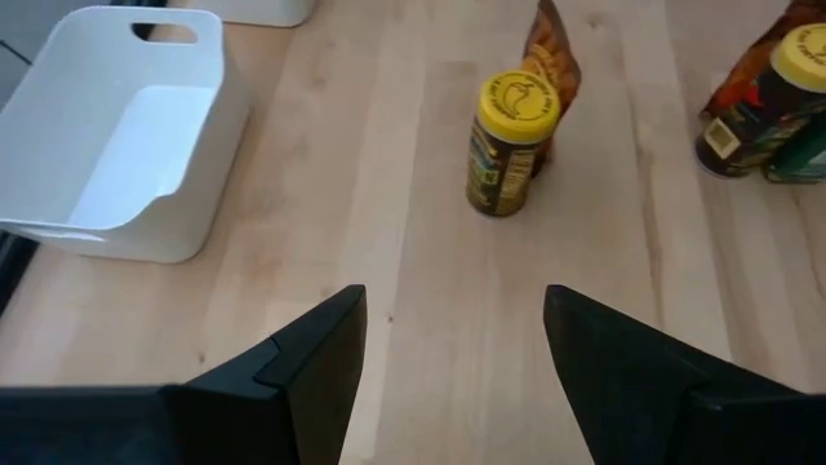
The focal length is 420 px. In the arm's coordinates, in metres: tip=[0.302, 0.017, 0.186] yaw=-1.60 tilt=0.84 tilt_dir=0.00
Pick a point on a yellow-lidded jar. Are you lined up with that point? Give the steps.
Yellow-lidded jar: pixel (518, 110)
Going straight down, the gripper lands at: (440, 400)
Offset right in the image: about 0.046 m
Offset up in the image: about 0.143 m
Image right, in the arm's axes = (cos(yaw), sin(yaw)) = (cos(-1.60), sin(-1.60)) = (-0.029, -1.000)
Image up, in the arm's axes = (-sin(yaw), cos(yaw)) = (1.000, -0.029)
Move = offset right * image right + offset up * image up = 0.046 * (-0.029, -1.000) + 0.143 * (1.000, -0.029) = (0.142, -0.050) m
New position = tip + move = (0.302, 0.017) + (0.142, -0.050) = (0.444, -0.033) m
Length of the move = sqrt(0.142^2 + (-0.050)^2) = 0.151 m
Lined up (within 0.02 m)? 0.151 >= 0.02, so no
